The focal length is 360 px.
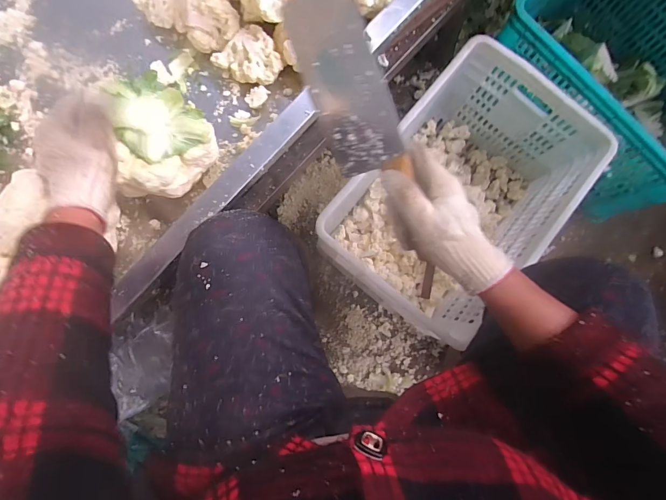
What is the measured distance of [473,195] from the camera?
89.8 centimetres

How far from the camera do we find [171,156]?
0.429m

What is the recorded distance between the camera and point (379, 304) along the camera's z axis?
0.885 meters

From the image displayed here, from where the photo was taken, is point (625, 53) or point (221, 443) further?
point (625, 53)

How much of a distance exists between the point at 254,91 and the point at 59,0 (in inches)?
13.76

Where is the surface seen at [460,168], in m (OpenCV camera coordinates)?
(0.315, -0.201, 0.894)

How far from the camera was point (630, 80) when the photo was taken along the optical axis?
2.974 feet

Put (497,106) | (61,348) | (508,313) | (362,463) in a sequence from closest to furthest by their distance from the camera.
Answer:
(362,463) → (61,348) → (508,313) → (497,106)

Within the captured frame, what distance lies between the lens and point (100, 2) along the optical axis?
56.3 centimetres

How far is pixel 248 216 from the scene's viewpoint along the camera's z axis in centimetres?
42.7

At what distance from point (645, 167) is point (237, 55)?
810mm

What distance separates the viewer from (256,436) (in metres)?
0.385

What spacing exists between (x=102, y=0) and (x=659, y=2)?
44.54 inches

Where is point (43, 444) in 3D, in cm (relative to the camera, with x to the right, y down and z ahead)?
(-19.6, 13.2, 24.6)

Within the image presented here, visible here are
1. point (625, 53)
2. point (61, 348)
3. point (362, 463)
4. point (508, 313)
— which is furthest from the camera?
point (625, 53)

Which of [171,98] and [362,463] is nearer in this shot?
[362,463]

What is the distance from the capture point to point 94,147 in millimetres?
381

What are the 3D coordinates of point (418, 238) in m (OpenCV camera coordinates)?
(0.085, -0.011, 0.358)

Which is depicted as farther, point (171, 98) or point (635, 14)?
point (635, 14)

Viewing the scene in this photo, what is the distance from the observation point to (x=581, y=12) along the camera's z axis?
92.8 centimetres

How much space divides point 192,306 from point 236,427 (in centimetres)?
13.6

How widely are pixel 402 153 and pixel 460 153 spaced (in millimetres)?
605

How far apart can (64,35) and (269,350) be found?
0.575 m
